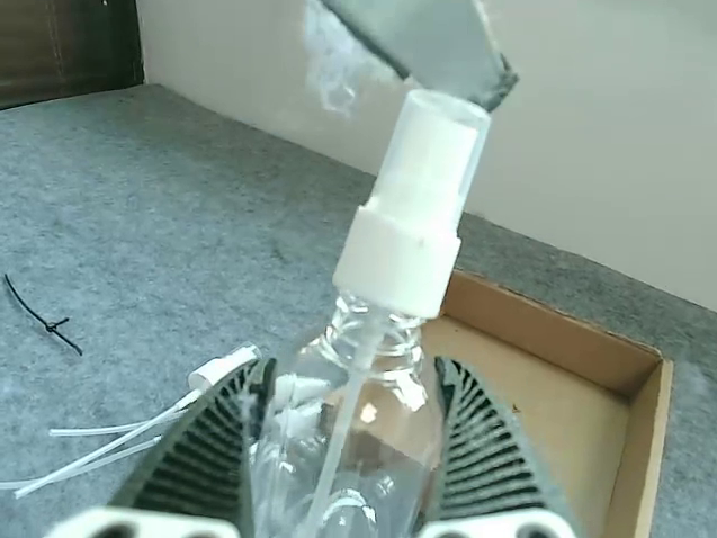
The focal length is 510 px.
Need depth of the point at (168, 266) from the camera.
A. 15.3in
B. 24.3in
A
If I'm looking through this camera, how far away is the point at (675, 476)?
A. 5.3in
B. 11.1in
B
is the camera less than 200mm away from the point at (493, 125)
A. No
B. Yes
A
